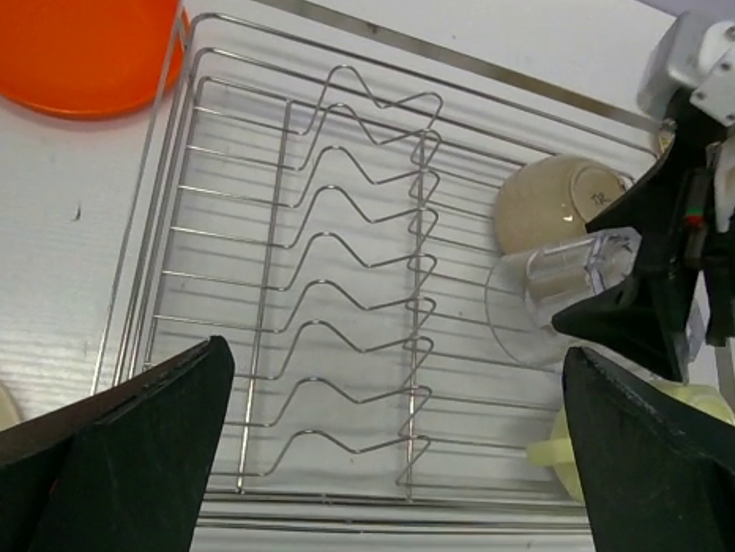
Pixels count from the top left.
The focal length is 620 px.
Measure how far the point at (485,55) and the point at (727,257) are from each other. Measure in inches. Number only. 15.3
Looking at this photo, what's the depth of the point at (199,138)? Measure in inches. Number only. 18.1
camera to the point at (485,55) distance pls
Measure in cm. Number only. 58.3
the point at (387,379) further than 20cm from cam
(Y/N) Y.
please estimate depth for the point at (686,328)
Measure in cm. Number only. 29.9
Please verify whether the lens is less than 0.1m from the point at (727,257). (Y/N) N.
